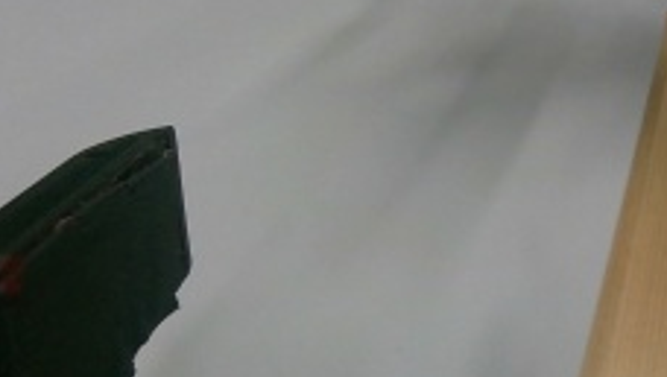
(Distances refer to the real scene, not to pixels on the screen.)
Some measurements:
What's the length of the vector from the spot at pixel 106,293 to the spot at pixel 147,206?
about 1.1 cm
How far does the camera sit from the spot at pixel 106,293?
about 7.6 cm
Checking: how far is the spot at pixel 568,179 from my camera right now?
about 27.3 cm
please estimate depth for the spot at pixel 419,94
about 31.8 cm
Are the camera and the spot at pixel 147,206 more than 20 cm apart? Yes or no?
no
